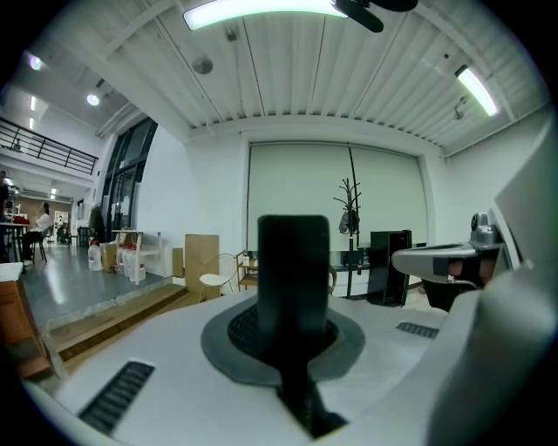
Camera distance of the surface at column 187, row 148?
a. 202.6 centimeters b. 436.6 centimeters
a

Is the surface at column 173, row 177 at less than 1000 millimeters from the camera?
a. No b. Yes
a

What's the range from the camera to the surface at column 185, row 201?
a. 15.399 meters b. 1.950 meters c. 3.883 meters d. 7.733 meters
b

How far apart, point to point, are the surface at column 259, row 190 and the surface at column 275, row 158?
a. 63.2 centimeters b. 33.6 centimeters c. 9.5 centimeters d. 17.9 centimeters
a

